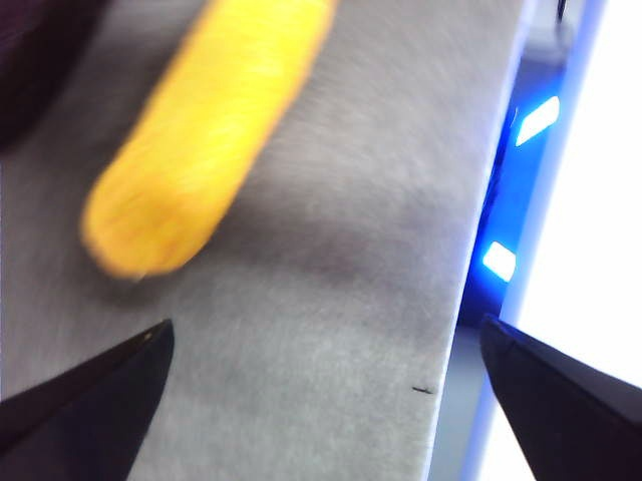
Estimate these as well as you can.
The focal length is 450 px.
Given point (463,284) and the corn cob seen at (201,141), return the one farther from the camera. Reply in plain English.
Of point (463,284) and the corn cob seen at (201,141), the one farther from the camera is point (463,284).
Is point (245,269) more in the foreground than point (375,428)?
no
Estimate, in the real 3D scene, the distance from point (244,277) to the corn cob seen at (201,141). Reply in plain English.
The 3D distance between point (244,277) and the corn cob seen at (201,141) comes to 61 mm.
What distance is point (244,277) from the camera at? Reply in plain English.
From the viewpoint of this photo, point (244,277) is 195 mm away.
